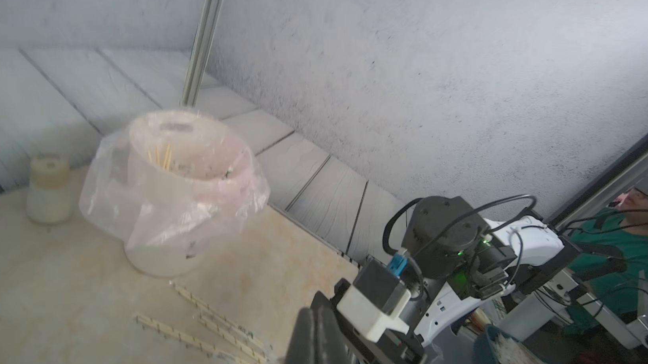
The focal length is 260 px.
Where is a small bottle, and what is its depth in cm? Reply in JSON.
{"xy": [49, 195], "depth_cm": 44.8}
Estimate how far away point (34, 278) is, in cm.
40.6
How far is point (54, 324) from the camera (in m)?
0.380
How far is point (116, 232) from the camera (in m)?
0.336
